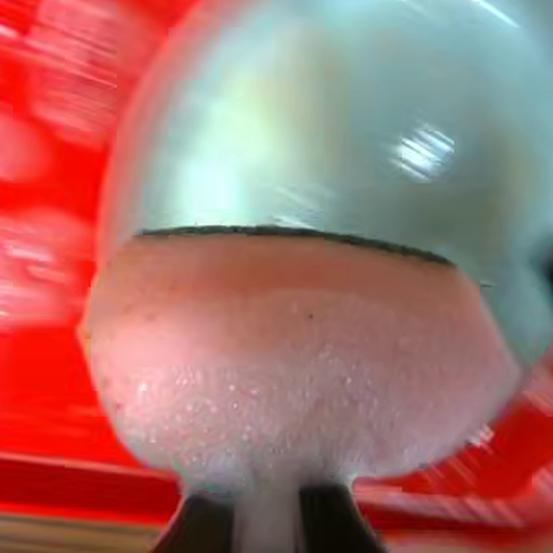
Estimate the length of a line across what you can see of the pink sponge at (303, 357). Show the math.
Actual size: about 3.5 cm
Edge pixels: (301, 238), (306, 477)
Size in the image = sqrt((306 - 301)^2 + (477 - 238)^2) = 239 px
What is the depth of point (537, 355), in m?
0.25
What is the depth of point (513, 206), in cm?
20.9
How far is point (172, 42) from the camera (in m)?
0.16
